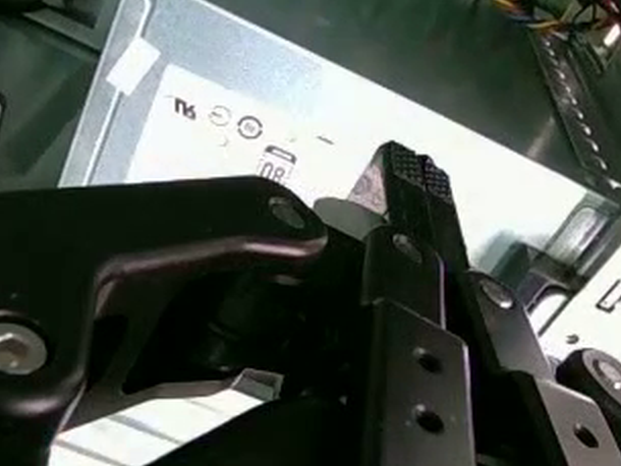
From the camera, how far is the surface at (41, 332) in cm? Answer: 7.6
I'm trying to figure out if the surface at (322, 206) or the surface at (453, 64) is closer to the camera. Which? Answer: surface at (322, 206)
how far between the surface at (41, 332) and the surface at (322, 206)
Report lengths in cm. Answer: 6.7
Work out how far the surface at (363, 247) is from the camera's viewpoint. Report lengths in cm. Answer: 12.5
